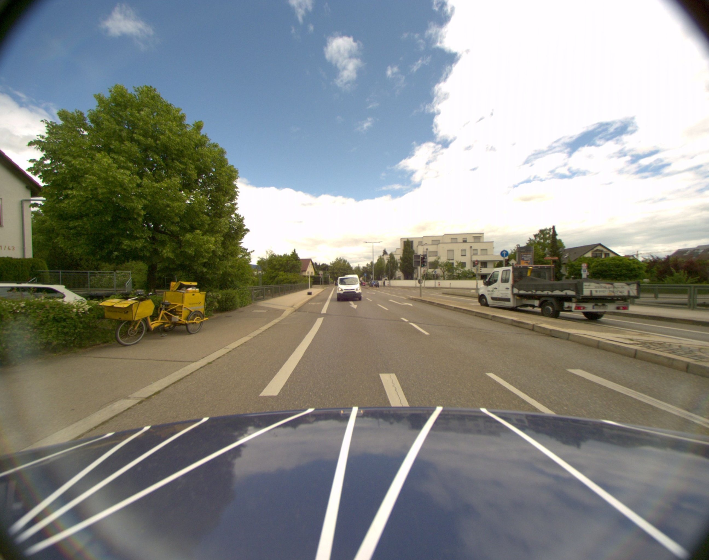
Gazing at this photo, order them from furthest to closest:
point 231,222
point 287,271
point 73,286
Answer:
point 287,271 > point 73,286 > point 231,222

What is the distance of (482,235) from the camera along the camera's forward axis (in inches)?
2248

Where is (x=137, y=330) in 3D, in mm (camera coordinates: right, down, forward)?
(-4981, 1101, 5684)

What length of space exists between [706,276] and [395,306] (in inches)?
1837

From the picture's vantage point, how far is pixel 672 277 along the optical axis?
31627 mm

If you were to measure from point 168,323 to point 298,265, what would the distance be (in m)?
56.9

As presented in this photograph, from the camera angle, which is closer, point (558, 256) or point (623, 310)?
point (623, 310)

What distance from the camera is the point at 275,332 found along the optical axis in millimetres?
8502

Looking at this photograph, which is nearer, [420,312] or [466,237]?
[420,312]

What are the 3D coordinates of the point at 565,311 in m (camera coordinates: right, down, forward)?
(7.50, 1.03, 8.92)

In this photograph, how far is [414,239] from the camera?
6296 cm

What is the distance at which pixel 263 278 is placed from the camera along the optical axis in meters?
64.9

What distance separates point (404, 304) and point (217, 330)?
39.1ft

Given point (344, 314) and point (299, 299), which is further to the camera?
point (299, 299)

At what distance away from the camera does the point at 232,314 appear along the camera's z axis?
480 inches

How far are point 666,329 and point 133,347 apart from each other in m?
16.0

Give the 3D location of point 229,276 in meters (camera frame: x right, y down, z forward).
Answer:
(-6.75, -0.35, 13.33)

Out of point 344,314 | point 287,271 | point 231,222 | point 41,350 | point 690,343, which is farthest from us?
point 287,271

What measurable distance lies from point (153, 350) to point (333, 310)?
9.34 m

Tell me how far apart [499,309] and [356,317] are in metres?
7.32

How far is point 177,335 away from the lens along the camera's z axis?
750 cm

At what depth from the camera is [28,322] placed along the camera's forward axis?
173 inches

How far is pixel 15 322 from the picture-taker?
169 inches
